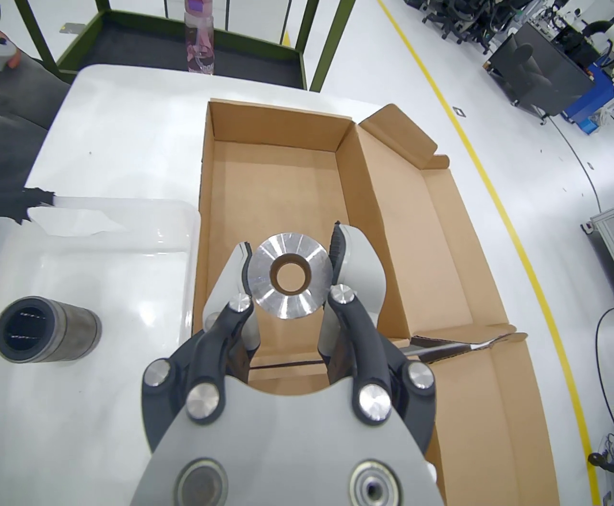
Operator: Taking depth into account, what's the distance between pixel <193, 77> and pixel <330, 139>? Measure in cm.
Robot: approximately 27.6 cm
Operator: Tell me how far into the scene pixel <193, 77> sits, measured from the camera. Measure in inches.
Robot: approximately 15.7 in
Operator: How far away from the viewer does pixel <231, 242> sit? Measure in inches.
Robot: approximately 11.8 in
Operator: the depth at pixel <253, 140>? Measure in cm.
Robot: approximately 36.0 cm
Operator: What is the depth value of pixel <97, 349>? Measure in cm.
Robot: approximately 22.4 cm
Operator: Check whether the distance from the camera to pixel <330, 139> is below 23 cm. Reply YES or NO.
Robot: NO
